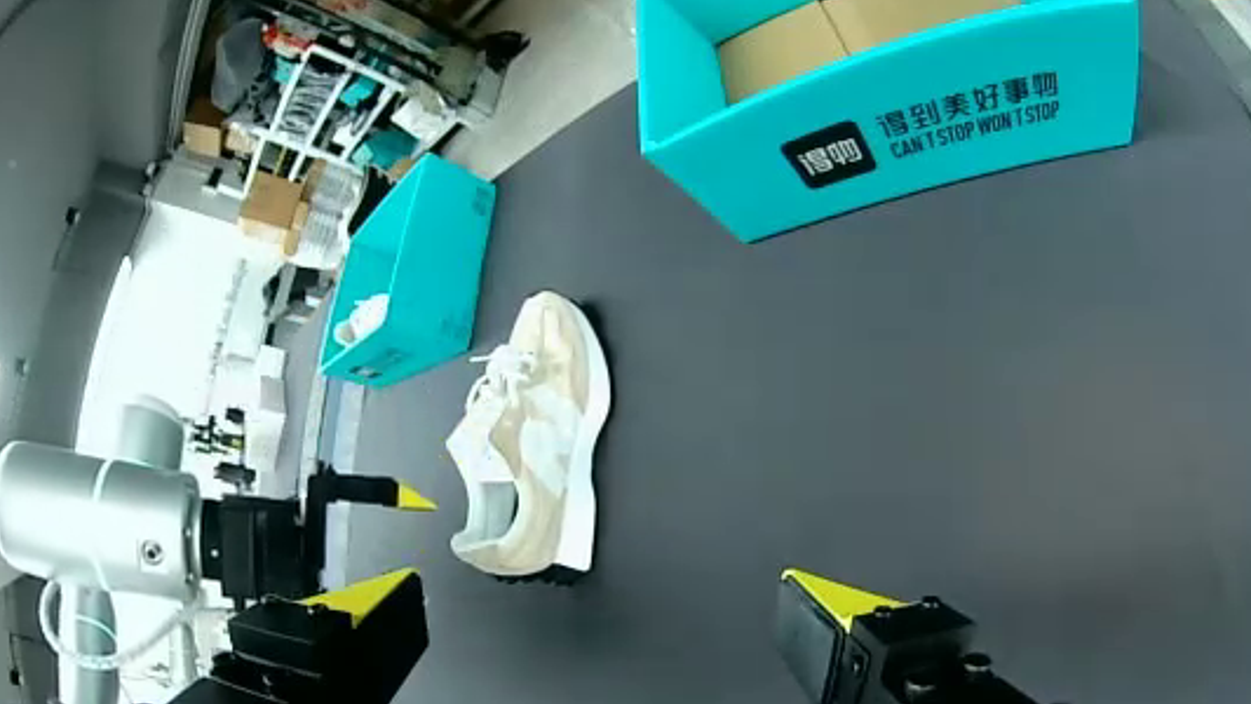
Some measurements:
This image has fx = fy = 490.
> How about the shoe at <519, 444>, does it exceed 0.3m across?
no
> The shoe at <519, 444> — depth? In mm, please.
416
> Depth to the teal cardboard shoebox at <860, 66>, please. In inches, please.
7.9
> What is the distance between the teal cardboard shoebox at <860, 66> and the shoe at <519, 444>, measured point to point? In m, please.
0.378
